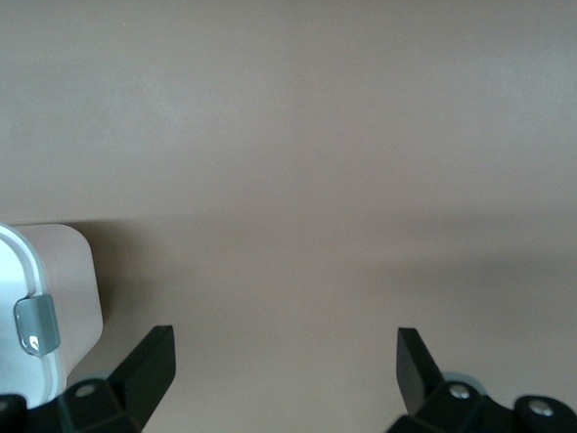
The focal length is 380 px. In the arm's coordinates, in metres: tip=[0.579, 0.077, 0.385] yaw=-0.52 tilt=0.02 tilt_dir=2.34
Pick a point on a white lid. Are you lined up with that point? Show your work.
White lid: pixel (31, 376)
Going straight down, the gripper lands at: (309, 211)
Gap right in the picture ≈ -0.310 m
Gap up in the picture ≈ -0.165 m
Picture right, in the arm's axes = (cos(yaw), sin(yaw)) = (cos(-0.52), sin(-0.52)) = (0.868, -0.497)
Picture up, in the arm's axes = (-sin(yaw), cos(yaw)) = (0.497, 0.868)
Move = gap right × picture right + gap up × picture up = -0.310 × (0.868, -0.497) + (-0.165) × (0.497, 0.868) = (-0.351, 0.011) m
Goal = tip + move = (0.579, 0.077) + (-0.351, 0.011) = (0.228, 0.088) m
Distance to move = √((-0.351)² + 0.011²) = 0.351 m
Lined up (within 0.02 m)? 0.351 ≥ 0.02, so no
